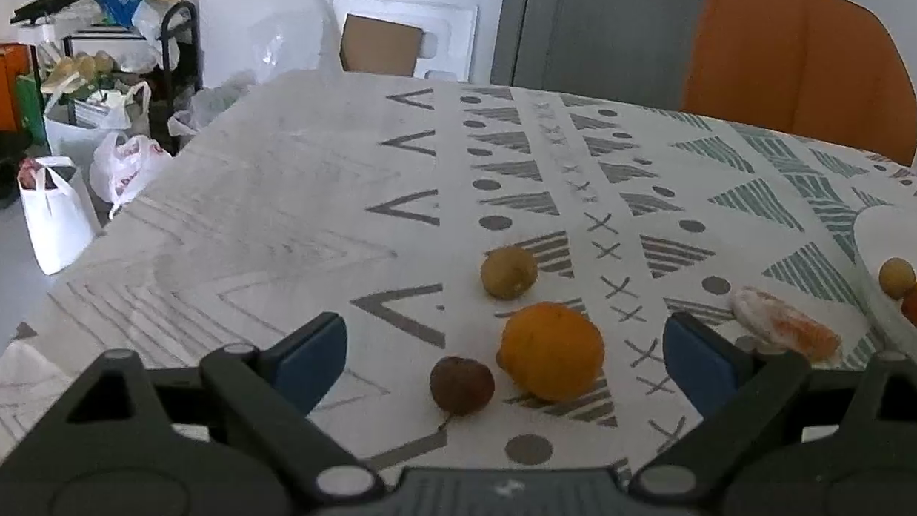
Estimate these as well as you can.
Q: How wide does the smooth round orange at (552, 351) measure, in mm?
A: 43 millimeters
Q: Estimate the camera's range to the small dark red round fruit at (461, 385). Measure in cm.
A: 20.3 centimeters
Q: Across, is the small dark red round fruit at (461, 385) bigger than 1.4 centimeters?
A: yes
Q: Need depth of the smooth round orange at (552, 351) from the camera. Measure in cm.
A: 20.9 centimeters
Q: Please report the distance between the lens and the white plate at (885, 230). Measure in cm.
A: 33.9 centimeters
